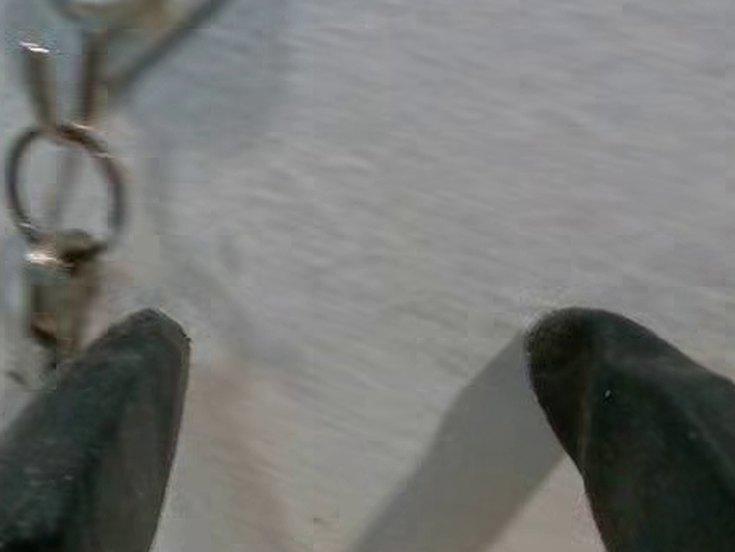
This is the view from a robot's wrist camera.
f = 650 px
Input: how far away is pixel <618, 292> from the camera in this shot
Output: roughly 3.9 inches
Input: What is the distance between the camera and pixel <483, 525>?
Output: roughly 4.7 inches
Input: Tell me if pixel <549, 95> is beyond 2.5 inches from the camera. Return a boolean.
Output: true
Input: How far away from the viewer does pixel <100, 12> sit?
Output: roughly 4.0 inches
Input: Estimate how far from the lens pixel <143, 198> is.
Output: roughly 4.6 inches
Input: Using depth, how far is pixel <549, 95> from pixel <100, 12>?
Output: roughly 2.8 inches
